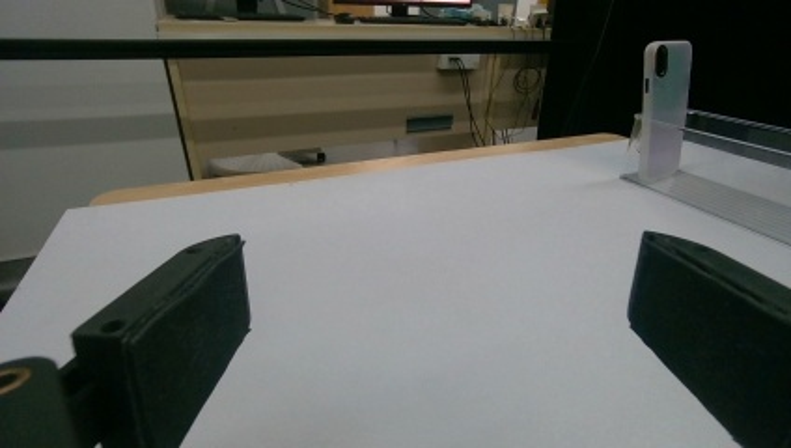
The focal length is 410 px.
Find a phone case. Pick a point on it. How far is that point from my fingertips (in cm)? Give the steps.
Where the fingertips would meet: at (433, 247), depth ~ 11.2 cm
Phone case: at (666, 75), depth ~ 42.6 cm
Forward = object depth - fingertip depth = 42.6 - 11.2 = 31.4 cm
Right of the fingertips ~ 27.9 cm
Down from the fingertips ~ -16.4 cm
Distance = sqrt(forward**2 + right**2 + down**2) = sqrt(31.4**2 + 27.9**2 + (-16.4)**2) = 45.1 cm
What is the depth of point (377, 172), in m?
0.468
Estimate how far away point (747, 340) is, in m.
0.067
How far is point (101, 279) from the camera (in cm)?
27.1
